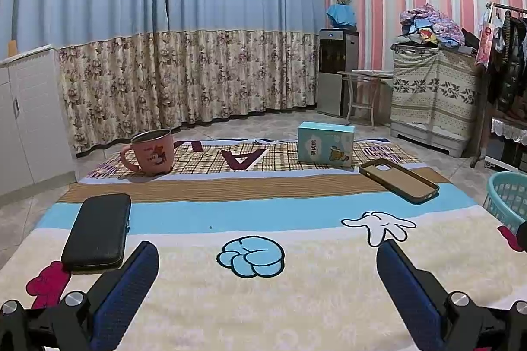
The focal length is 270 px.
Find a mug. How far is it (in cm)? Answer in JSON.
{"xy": [150, 152], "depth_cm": 44.4}
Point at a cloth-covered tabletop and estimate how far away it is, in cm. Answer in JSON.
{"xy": [266, 308], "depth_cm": 21.2}
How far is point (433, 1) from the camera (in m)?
1.889
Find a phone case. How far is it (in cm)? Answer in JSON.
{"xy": [398, 180], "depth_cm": 43.1}
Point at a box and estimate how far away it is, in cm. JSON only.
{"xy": [325, 143], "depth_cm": 50.1}
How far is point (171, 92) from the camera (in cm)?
230.0
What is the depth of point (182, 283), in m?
0.237
